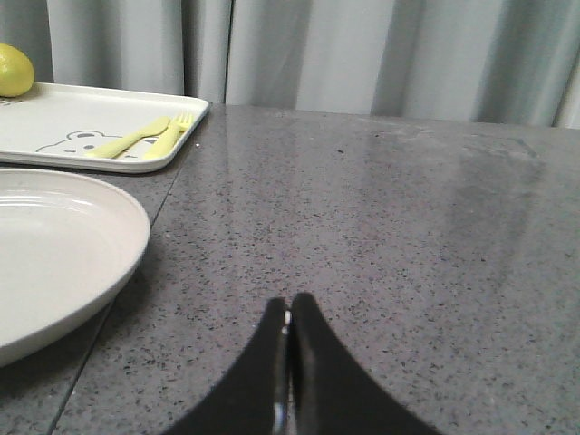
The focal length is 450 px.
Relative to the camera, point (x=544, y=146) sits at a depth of 0.609 m.
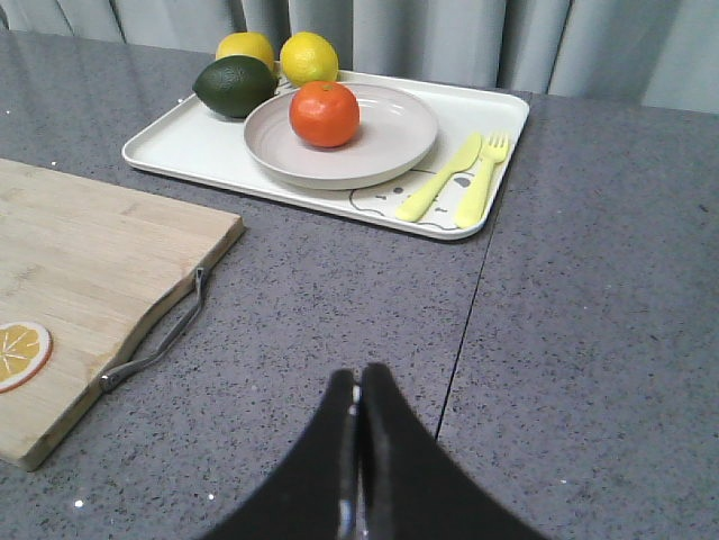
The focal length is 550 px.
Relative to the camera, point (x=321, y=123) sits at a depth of 0.540 m.
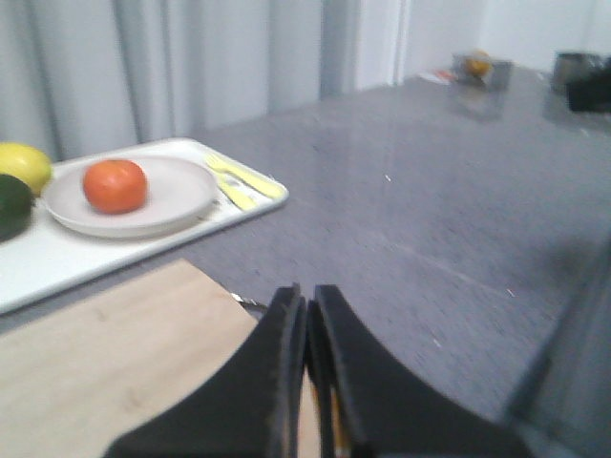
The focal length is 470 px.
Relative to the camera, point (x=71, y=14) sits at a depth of 0.642 m.
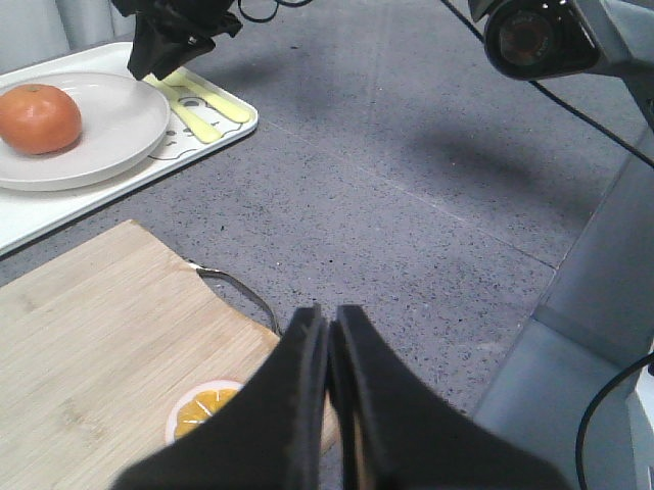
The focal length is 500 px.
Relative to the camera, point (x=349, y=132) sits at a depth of 0.561 m.
